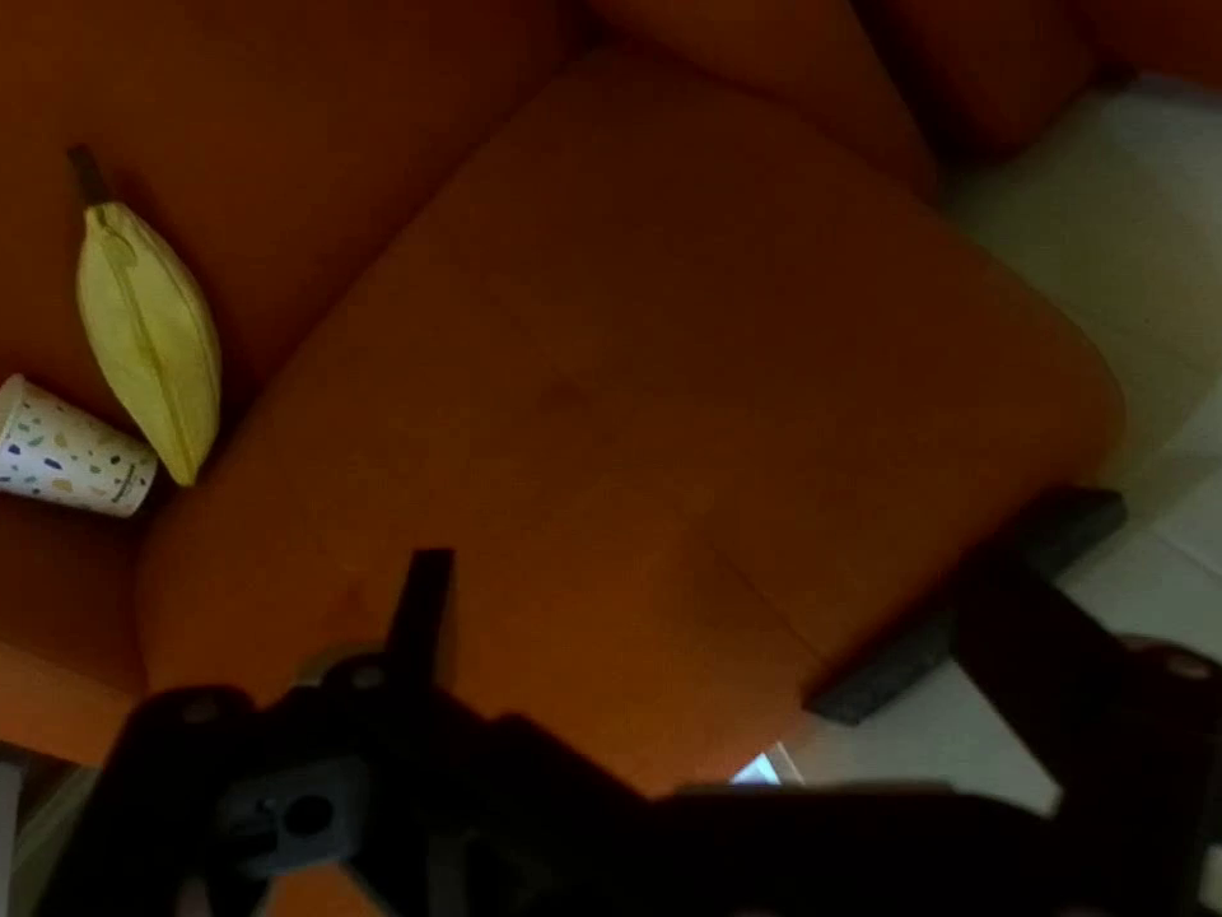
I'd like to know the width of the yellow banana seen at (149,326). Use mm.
Somewhere near 86 mm.
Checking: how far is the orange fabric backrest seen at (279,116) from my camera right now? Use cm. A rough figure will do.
I'd estimate 67 cm.
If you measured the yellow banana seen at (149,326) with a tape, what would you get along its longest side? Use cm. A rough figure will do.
My estimate is 23 cm.
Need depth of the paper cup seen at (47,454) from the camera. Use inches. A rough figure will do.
Around 27 in.
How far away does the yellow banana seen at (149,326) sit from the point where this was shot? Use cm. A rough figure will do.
The camera is 68 cm from the yellow banana seen at (149,326).
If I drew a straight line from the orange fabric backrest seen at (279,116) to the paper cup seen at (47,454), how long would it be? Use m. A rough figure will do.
Best guess: 0.30 m.
